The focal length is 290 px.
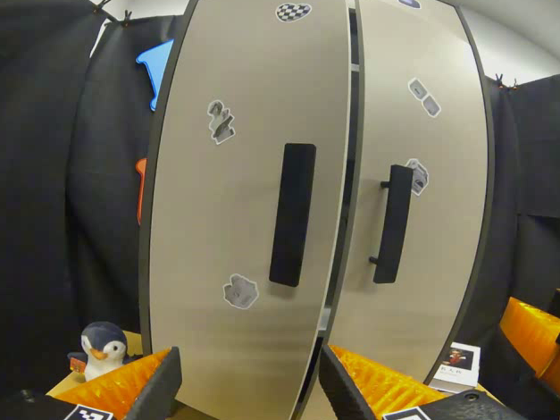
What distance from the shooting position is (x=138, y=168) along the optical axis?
78.3 cm

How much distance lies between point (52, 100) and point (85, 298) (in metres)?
0.751

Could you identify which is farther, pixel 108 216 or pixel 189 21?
pixel 108 216

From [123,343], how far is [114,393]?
1.624 ft

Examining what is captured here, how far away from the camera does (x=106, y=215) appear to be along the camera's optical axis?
75.8cm

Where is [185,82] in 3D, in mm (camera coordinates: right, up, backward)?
(-111, 177, -300)

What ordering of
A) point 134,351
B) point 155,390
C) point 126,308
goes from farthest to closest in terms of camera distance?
point 126,308 → point 134,351 → point 155,390

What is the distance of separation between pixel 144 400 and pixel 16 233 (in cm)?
83.8

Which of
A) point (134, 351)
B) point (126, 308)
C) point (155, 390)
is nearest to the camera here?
point (155, 390)

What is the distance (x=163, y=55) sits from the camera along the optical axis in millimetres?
774

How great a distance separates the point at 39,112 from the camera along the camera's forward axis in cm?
58.8

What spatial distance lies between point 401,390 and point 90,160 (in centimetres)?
94.9

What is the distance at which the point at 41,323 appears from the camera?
58.4 centimetres

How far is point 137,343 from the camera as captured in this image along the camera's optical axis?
0.624m

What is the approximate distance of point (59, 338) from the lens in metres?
0.629

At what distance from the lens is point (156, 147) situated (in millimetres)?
316

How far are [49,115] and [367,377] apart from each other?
1.001m

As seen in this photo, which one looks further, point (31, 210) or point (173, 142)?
point (31, 210)

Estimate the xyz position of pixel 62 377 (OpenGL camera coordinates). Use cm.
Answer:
(-73.3, -63.5, -58.7)

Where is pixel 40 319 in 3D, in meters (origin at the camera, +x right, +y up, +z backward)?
(-0.735, -0.371, -0.584)

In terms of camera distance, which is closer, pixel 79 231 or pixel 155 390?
pixel 155 390

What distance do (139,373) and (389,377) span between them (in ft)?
0.380

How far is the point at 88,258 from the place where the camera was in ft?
2.443
